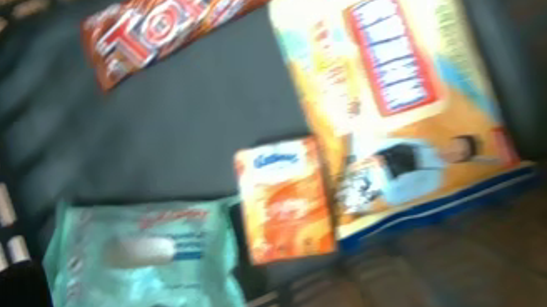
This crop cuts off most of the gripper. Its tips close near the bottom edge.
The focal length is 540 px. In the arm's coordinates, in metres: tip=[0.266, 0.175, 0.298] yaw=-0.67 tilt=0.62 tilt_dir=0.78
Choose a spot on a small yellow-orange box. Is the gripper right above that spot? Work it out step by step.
Small yellow-orange box: at (279, 167)
Going straight down, the gripper lands at: (273, 220)
Gap right in the picture ~ 0.003 m
Gap up in the picture ~ 0.033 m
Picture right, in the arm's axes = (cos(yaw), sin(yaw)) = (cos(-0.67), sin(-0.67)) = (0.784, -0.621)
Picture up, in the arm's axes = (-sin(yaw), cos(yaw)) = (0.621, 0.784)
Move = gap right * picture right + gap up * picture up = 0.003 * (0.784, -0.621) + 0.033 * (0.621, 0.784) = (0.023, 0.024) m
New position = tip + move = (0.266, 0.175) + (0.023, 0.024) = (0.289, 0.199) m
Length of the move = sqrt(0.023**2 + 0.024**2) = 0.033 m
Lined up (within 0.02 m)? 0.033 >= 0.02, so no
